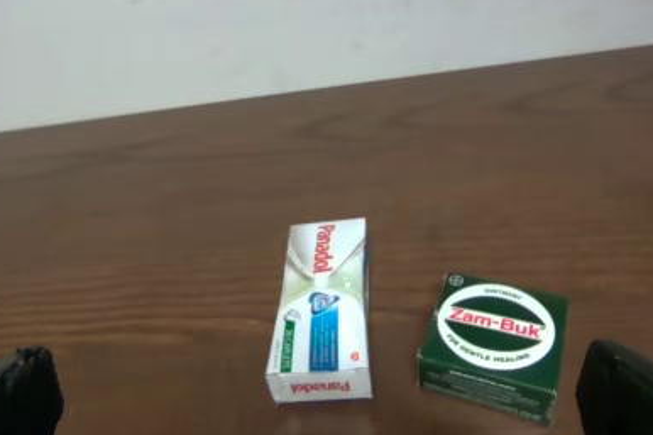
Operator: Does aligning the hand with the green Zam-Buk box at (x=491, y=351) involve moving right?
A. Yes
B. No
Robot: A
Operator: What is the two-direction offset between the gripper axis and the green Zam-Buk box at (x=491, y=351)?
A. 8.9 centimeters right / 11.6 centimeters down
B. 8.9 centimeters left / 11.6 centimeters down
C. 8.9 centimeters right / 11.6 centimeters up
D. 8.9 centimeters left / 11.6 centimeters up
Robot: A
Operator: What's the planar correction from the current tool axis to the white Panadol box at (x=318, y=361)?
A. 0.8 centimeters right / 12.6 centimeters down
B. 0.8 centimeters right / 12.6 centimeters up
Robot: A
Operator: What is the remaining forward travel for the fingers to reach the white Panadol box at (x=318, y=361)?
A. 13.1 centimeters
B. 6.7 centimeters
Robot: A
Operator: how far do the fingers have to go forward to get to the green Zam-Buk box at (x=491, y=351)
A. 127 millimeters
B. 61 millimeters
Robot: A
